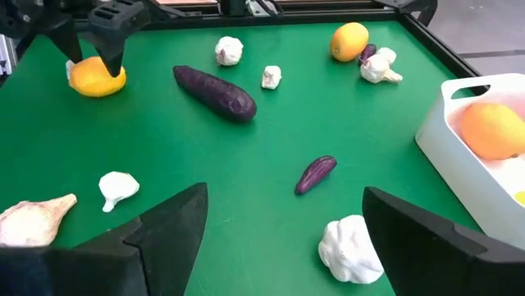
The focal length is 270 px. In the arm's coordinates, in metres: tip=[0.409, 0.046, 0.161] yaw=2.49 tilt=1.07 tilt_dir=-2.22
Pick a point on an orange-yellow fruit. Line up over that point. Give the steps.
Orange-yellow fruit: pixel (92, 81)
Where the gripper would land: (276, 292)
Error right in the image ≈ -0.239 m
Error up in the image ≈ 0.238 m
Image right, in the arm's axes = (cos(yaw), sin(yaw)) = (cos(2.49), sin(2.49)) = (-0.795, 0.606)
Image up, in the arm's axes = (-sin(yaw), cos(yaw)) = (-0.606, -0.795)
Move = error right * image right + error up * image up = -0.239 * (-0.795, 0.606) + 0.238 * (-0.606, -0.795) = (0.046, -0.334) m
Target = tip + move = (0.409, 0.046) + (0.046, -0.334) = (0.455, -0.288) m
Length of the move = sqrt(0.046^2 + (-0.334)^2) = 0.337 m
Lined up before the move (within 0.02 m)? 0.337 >= 0.02, so no
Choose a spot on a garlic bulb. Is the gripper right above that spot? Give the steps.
Garlic bulb: pixel (31, 219)
Where the gripper would land: (276, 292)
Error right in the image ≈ -0.208 m
Error up in the image ≈ 0.043 m
Image right, in the arm's axes = (cos(yaw), sin(yaw)) = (cos(2.49), sin(2.49)) = (-0.795, 0.606)
Image up, in the arm's axes = (-sin(yaw), cos(yaw)) = (-0.606, -0.795)
Move = error right * image right + error up * image up = -0.208 * (-0.795, 0.606) + 0.043 * (-0.606, -0.795) = (0.139, -0.160) m
Target = tip + move = (0.409, 0.046) + (0.139, -0.160) = (0.548, -0.114) m
Length of the move = sqrt(0.139^2 + (-0.160)^2) = 0.212 m
Lined up (within 0.02 m)? 0.212 >= 0.02, so no
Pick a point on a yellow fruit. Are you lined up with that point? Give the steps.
Yellow fruit: pixel (349, 42)
Where the gripper would land: (276, 292)
Error right in the image ≈ 0.129 m
Error up in the image ≈ 0.364 m
Image right, in the arm's axes = (cos(yaw), sin(yaw)) = (cos(2.49), sin(2.49)) = (-0.795, 0.606)
Image up, in the arm's axes = (-sin(yaw), cos(yaw)) = (-0.606, -0.795)
Move = error right * image right + error up * image up = 0.129 * (-0.795, 0.606) + 0.364 * (-0.606, -0.795) = (-0.323, -0.211) m
Target = tip + move = (0.409, 0.046) + (-0.323, -0.211) = (0.086, -0.165) m
Length of the move = sqrt((-0.323)^2 + (-0.211)^2) = 0.386 m
Lined up (within 0.02 m)? 0.386 >= 0.02, so no
